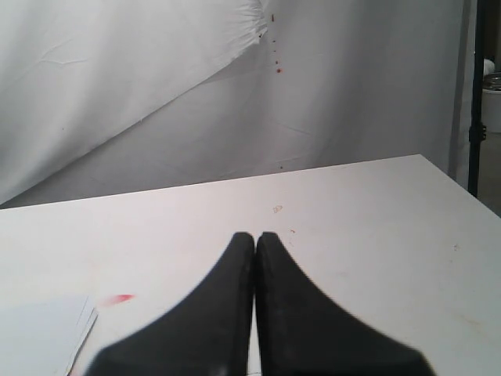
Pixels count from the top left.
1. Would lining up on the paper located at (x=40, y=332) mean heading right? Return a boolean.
False
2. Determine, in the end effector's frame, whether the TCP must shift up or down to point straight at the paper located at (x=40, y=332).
down
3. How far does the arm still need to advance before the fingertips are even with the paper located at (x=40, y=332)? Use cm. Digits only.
22.2
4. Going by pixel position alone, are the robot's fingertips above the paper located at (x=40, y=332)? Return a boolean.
True
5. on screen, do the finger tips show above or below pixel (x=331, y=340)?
Above
